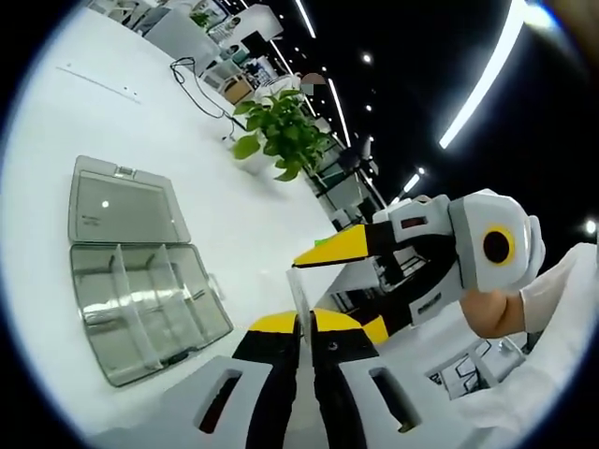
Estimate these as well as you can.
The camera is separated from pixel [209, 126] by 55.9 centimeters.
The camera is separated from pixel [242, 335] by 25.3 centimeters.
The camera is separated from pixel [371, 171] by 545.5 centimeters.
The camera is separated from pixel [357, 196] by 576.1 centimeters.
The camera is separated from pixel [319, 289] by 63.2 centimeters.
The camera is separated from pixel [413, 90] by 246.5 centimeters.
